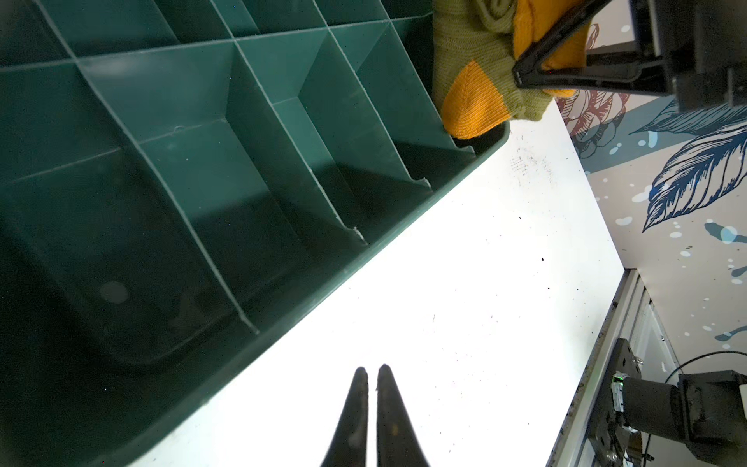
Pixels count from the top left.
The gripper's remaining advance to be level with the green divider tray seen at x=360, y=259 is 3.7 centimetres.
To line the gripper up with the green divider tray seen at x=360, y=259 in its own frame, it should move 0.4 centimetres left and 2.4 centimetres up.
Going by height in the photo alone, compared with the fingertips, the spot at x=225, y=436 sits lower.
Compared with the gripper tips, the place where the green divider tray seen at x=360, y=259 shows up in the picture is higher.
